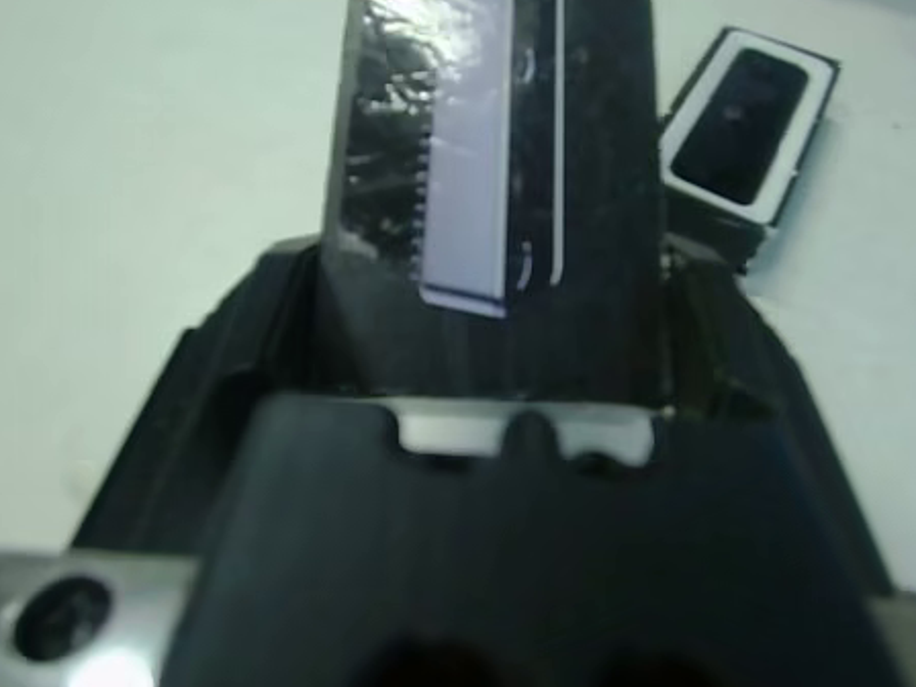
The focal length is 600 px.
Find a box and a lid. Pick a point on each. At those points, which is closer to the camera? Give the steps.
Box: pixel (747, 131), depth ≈ 23.2 cm
Lid: pixel (493, 113), depth ≈ 10.6 cm
Depths: 10.6 < 23.2
Answer: lid
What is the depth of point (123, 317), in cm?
19.2
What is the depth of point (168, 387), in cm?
7.7
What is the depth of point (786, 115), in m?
0.24
